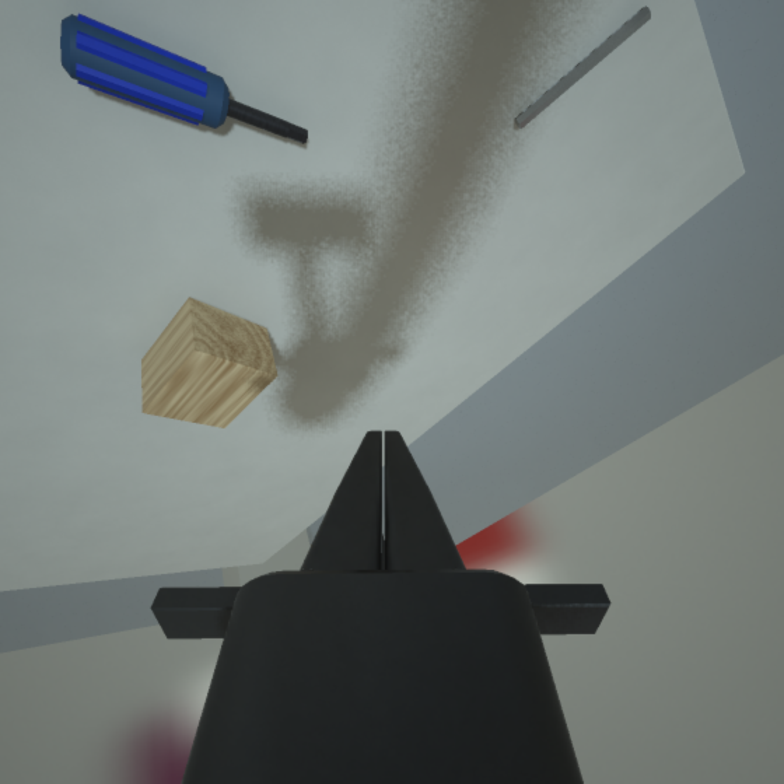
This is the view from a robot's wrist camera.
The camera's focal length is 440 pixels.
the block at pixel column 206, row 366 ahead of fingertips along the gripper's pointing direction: 11.1 centimeters
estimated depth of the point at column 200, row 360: 27.1 centimeters
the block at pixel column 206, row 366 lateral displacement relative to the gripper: left 11.3 centimeters
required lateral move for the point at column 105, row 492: left
